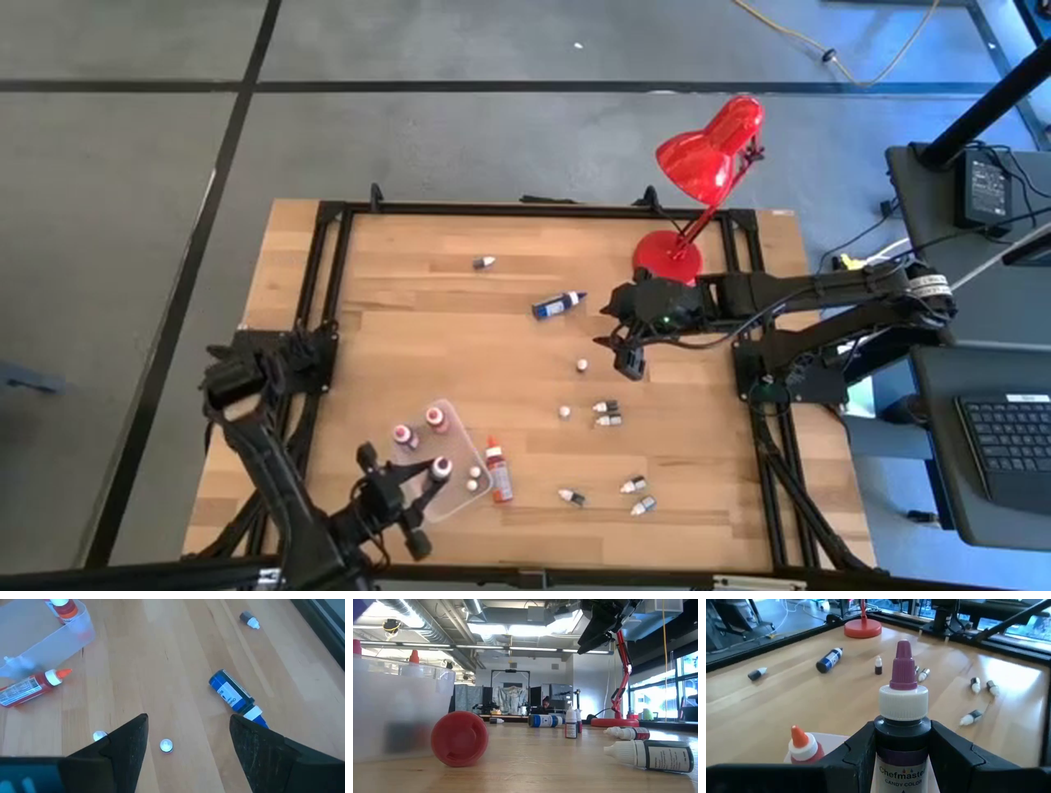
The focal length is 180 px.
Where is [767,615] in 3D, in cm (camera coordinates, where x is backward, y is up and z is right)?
(-381.4, 182.2, -247.8)

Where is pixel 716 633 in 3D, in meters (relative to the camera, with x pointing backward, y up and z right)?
(-2.699, 1.000, -2.549)

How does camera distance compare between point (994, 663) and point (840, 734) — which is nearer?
point (840, 734)

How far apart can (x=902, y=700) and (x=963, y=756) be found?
3.7 cm

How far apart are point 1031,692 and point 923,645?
12.95 inches

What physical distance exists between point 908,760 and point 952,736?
0.082 ft

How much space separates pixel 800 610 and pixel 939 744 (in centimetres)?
500.3

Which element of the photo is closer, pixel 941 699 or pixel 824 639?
pixel 941 699

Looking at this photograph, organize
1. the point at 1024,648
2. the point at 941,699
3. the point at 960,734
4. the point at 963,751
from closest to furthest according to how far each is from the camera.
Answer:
1. the point at 963,751
2. the point at 960,734
3. the point at 941,699
4. the point at 1024,648

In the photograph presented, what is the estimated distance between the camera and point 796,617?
374.7 cm

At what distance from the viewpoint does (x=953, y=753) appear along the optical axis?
0.224 ft

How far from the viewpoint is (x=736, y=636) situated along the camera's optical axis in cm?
292.3

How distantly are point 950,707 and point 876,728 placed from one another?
12.20 inches

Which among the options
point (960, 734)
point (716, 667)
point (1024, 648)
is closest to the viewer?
point (960, 734)

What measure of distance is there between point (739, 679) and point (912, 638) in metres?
0.552

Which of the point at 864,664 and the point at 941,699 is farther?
the point at 864,664

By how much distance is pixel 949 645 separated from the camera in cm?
60.0

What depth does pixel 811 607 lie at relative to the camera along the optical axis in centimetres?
435.9

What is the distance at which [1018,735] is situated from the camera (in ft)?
1.022

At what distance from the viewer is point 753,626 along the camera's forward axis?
2963 mm

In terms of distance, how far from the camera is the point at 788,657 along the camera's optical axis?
0.529 m

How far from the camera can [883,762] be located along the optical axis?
0.308 ft

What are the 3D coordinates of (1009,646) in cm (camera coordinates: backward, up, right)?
(-55.9, 16.6, 41.9)
